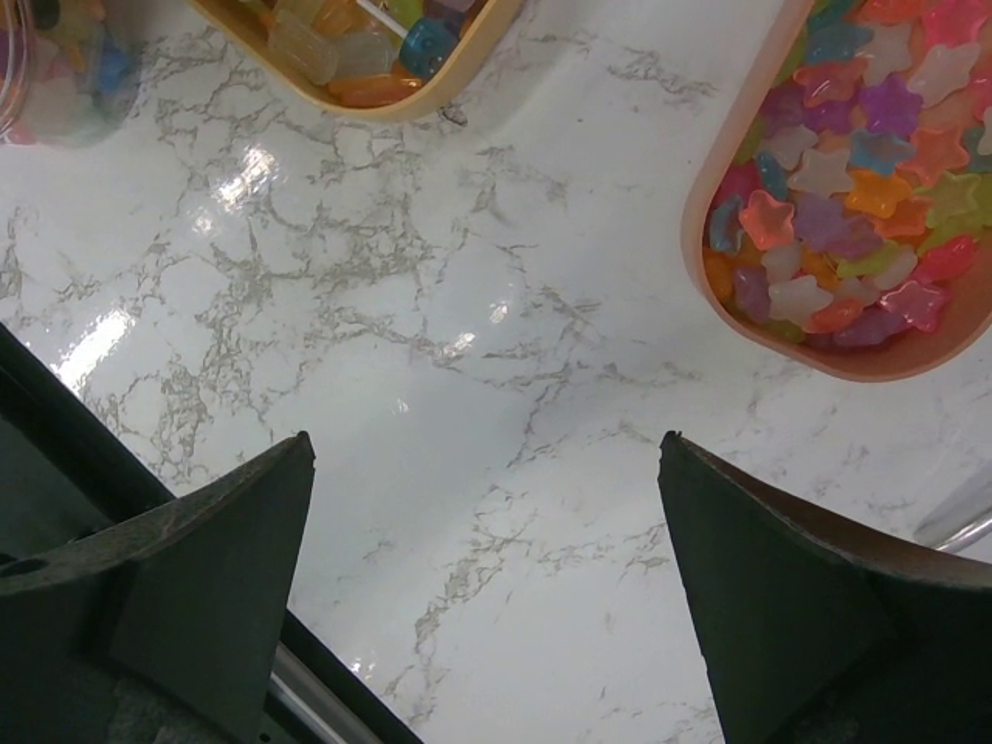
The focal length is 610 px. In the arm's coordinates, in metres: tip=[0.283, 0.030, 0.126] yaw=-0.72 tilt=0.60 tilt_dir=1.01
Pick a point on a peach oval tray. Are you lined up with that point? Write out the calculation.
Peach oval tray: pixel (910, 355)
Going straight down, the gripper lands at: (516, 348)
Offset right in the picture ≈ 0.139 m
Offset up in the picture ≈ 0.010 m
Picture right, in the arm's axes = (cos(yaw), sin(yaw)) = (cos(-0.72), sin(-0.72)) = (0.752, -0.659)
Picture up, in the arm's axes = (-sin(yaw), cos(yaw)) = (0.659, 0.752)
Move = offset right × picture right + offset up × picture up = 0.139 × (0.752, -0.659) + 0.010 × (0.659, 0.752) = (0.111, -0.084) m
New position = tip + move = (0.283, 0.030) + (0.111, -0.084) = (0.394, -0.054) m
Distance to move = √(0.111² + (-0.084)²) = 0.139 m
Lined up (within 0.02 m)? 0.139 ≥ 0.02, so no
